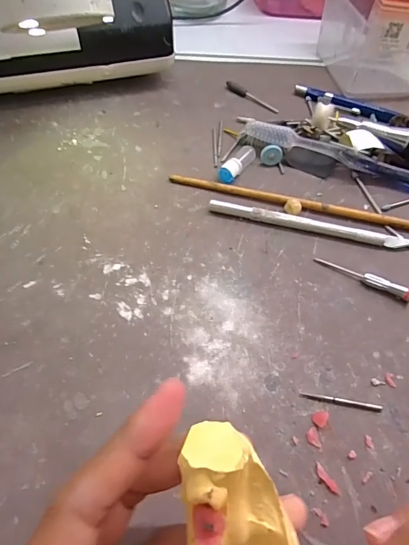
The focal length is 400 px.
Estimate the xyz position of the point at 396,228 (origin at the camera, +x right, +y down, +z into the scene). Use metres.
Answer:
(0.129, -0.029, 0.265)

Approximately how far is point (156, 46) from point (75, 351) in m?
0.24

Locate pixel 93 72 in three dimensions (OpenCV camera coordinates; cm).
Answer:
(-8.6, -15.4, 30.6)

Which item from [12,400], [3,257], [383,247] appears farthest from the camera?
[383,247]

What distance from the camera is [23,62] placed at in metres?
0.28

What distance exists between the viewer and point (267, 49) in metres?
0.40

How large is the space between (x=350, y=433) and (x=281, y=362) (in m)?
0.05

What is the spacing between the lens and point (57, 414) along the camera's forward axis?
0.19m

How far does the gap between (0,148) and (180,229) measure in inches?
5.77

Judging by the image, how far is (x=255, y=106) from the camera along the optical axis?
334mm

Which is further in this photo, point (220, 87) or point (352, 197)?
point (220, 87)

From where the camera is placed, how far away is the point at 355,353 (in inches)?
8.47

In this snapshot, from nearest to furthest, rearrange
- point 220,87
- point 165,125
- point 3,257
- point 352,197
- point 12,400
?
1. point 12,400
2. point 3,257
3. point 352,197
4. point 165,125
5. point 220,87

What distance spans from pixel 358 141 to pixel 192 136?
0.398 feet

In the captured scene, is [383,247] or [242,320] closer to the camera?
[242,320]

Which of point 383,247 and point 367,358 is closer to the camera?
point 367,358

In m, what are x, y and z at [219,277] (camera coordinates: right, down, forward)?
(0.009, 0.003, 0.237)

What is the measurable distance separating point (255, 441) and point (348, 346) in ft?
0.24

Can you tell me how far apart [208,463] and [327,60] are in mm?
386

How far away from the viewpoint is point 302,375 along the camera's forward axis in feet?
0.68

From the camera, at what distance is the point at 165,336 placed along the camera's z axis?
213 mm

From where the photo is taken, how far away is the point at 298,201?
26.4cm

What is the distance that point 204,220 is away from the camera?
26.0cm
